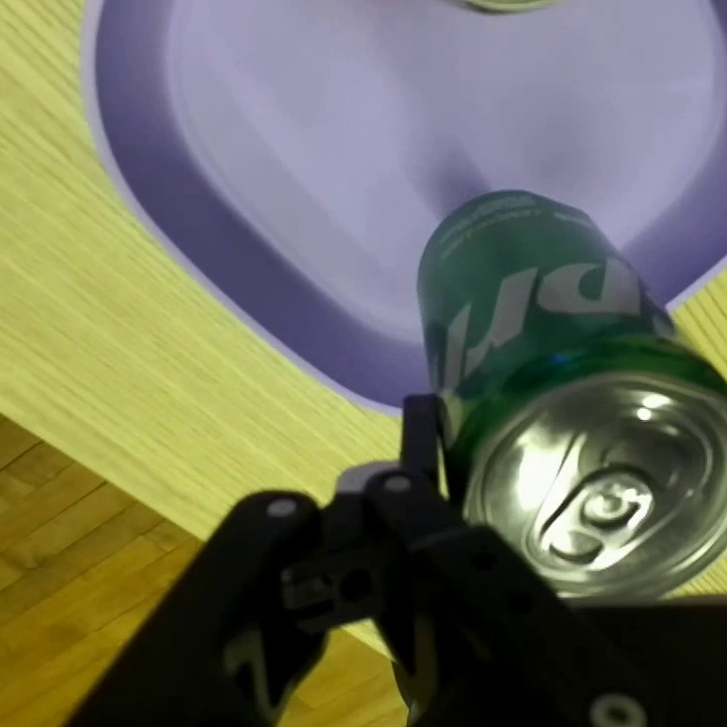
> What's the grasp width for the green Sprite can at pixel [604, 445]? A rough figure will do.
5 cm.
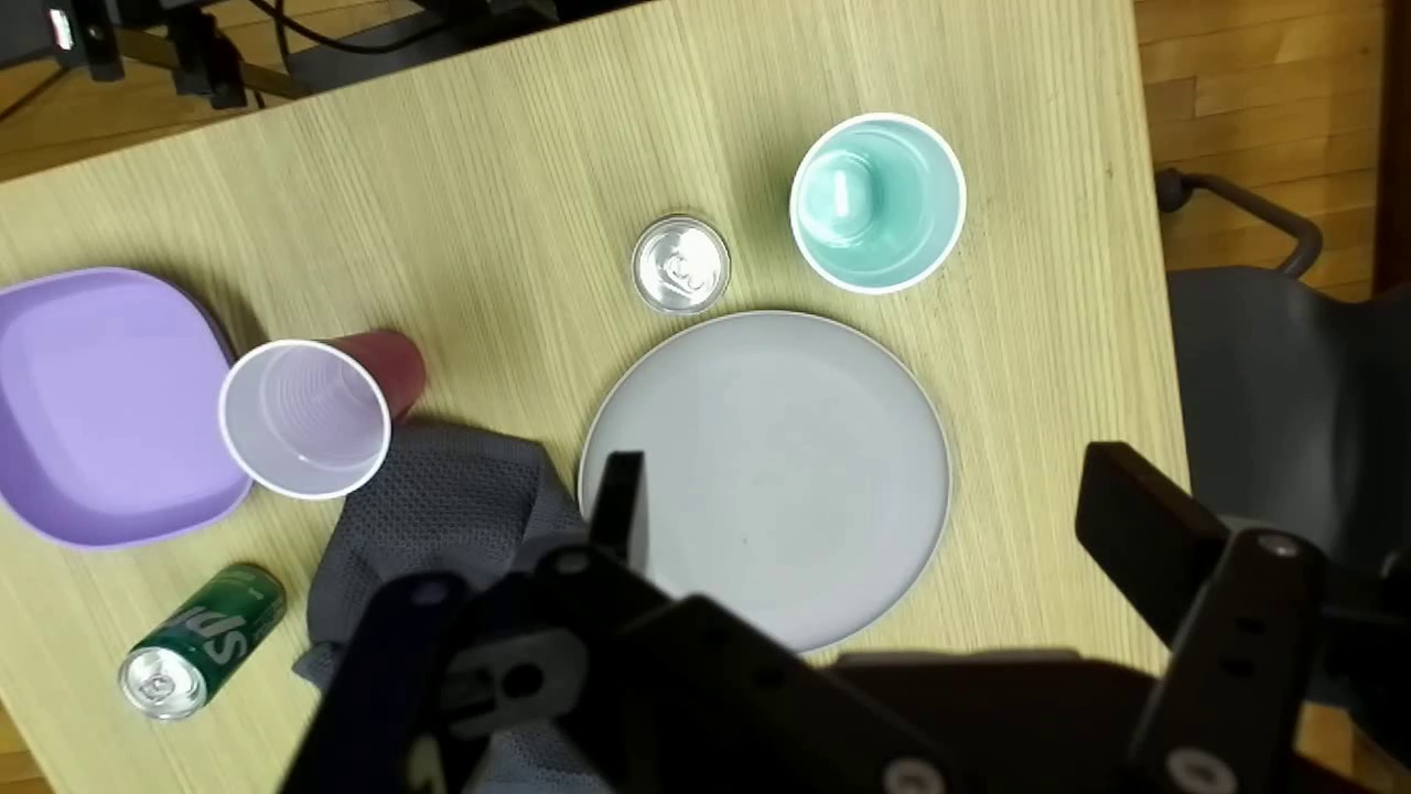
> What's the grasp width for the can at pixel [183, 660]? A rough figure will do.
5 cm.
